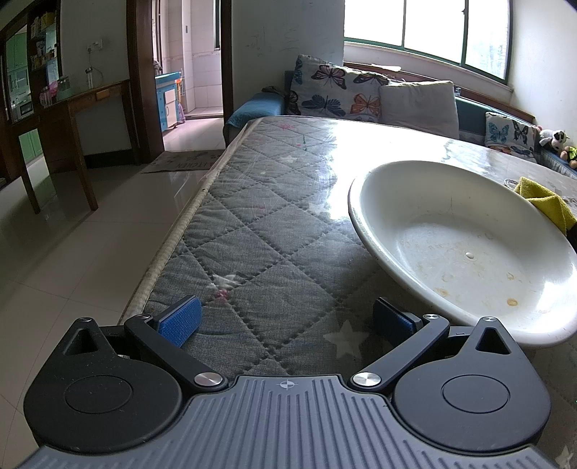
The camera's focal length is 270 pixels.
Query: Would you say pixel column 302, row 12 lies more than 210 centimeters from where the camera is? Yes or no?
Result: no
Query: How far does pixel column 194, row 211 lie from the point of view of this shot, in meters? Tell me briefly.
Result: Looking through the camera, pixel column 194, row 211 is about 0.246 meters away.
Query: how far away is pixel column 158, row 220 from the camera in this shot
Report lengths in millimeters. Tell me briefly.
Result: Measured from the camera, pixel column 158, row 220 is 1391 millimeters away.
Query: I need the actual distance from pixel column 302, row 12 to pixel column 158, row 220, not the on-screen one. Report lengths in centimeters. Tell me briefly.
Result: Pixel column 302, row 12 and pixel column 158, row 220 are 163.4 centimeters apart.
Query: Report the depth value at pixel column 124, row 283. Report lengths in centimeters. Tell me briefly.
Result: From the lens, pixel column 124, row 283 is about 103.0 centimeters away.
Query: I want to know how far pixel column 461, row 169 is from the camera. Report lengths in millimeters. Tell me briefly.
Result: The z-distance from the camera to pixel column 461, row 169 is 247 millimeters.
